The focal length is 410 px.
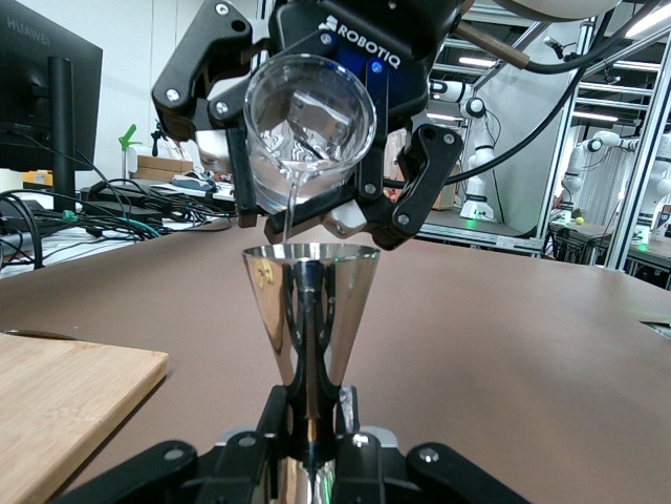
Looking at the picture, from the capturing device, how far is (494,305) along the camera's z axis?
0.697 meters

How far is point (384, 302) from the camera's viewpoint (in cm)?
62.6

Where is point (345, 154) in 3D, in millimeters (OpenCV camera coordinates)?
(3, -50, 200)

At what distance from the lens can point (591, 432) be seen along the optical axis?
34.3cm

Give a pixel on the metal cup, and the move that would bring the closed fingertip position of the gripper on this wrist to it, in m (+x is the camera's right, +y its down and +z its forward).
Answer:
[310,305], offset (0.002, -0.048, -0.047)

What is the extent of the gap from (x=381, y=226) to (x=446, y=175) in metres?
0.046

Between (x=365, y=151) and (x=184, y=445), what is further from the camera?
(x=365, y=151)

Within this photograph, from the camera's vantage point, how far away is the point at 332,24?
21.0 centimetres

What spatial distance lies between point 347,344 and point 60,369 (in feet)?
0.888

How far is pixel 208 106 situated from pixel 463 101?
2.525m

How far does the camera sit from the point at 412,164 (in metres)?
0.230

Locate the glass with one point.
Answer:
(308, 121)

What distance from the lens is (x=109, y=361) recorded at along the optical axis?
0.315 metres

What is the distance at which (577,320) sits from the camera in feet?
2.180

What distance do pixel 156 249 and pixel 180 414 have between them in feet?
1.717

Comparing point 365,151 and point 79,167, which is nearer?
point 365,151

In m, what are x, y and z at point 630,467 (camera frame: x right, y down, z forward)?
(0.219, 0.158, 0.303)

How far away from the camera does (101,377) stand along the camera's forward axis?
292mm

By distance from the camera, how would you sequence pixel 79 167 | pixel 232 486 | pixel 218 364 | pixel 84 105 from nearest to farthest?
pixel 232 486
pixel 218 364
pixel 79 167
pixel 84 105
